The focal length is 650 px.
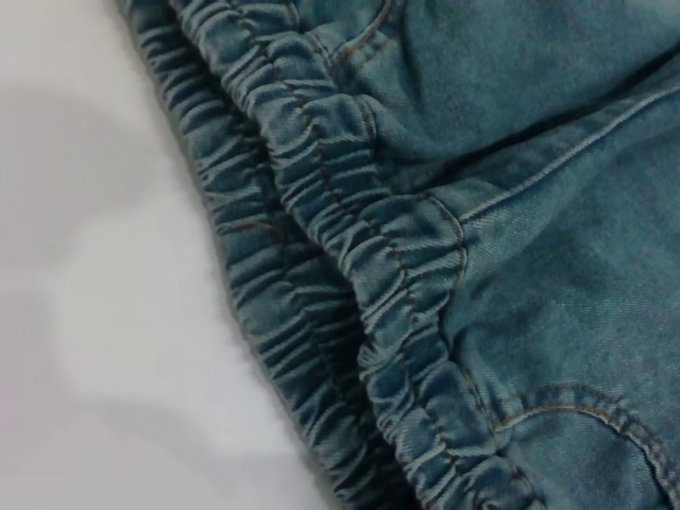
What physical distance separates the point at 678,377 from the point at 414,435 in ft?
0.48

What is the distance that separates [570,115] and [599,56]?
1.76 inches

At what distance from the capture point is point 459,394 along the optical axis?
205 millimetres

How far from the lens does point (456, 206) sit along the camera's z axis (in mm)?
215

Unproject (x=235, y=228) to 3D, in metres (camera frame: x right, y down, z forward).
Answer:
(-0.030, -0.009, 0.201)

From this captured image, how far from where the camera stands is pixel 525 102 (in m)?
0.27

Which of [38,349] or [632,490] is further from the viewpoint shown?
[632,490]

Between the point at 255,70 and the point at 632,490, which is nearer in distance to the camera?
the point at 255,70

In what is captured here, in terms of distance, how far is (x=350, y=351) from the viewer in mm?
205

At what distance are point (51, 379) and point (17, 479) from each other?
0.083 feet

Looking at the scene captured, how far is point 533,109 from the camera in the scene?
27.3cm

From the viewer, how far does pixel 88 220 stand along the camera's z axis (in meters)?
0.19

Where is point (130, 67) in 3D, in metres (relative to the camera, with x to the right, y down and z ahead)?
(-0.063, -0.059, 0.202)

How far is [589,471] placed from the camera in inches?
9.52

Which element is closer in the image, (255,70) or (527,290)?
(255,70)

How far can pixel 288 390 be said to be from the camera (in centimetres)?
19.7

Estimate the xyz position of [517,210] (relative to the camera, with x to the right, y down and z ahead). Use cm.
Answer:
(6.5, -1.7, 22.8)

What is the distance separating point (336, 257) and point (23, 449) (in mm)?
99

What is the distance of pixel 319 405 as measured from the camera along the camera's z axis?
0.648 feet

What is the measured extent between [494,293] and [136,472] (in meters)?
0.14

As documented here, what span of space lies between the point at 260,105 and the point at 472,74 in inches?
3.98
